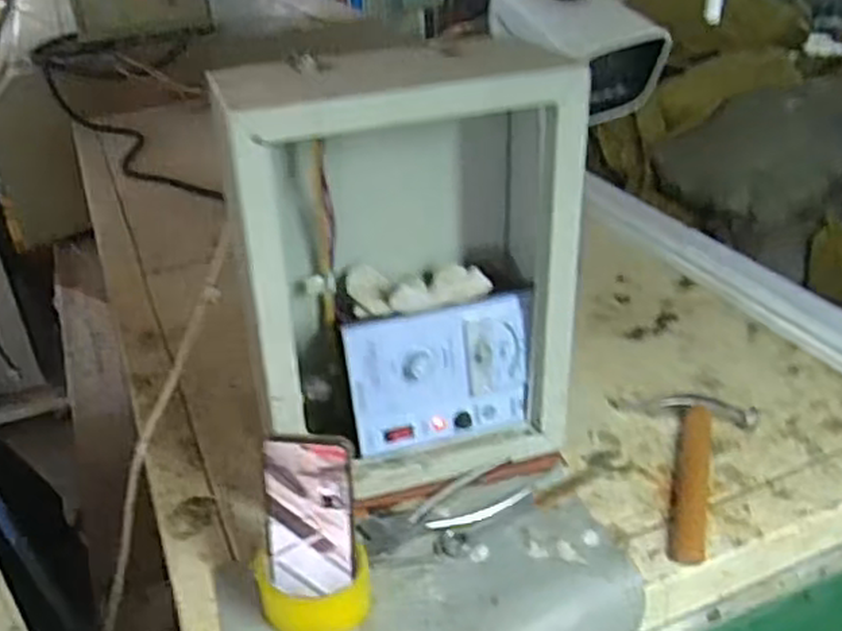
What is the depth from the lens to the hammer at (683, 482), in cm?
78.6
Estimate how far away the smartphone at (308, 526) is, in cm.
66.0
